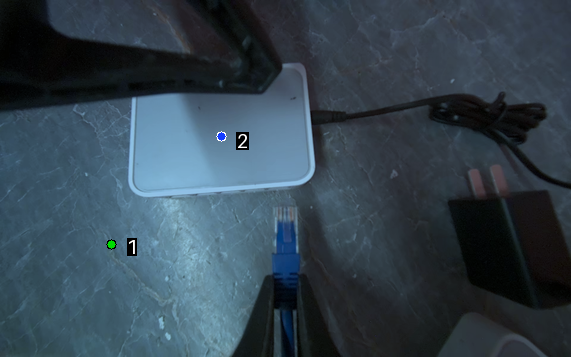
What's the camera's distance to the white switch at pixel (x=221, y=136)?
11.5 centimeters
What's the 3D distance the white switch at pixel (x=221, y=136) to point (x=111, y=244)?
9.6 centimeters
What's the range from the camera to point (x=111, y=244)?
12.6 centimeters
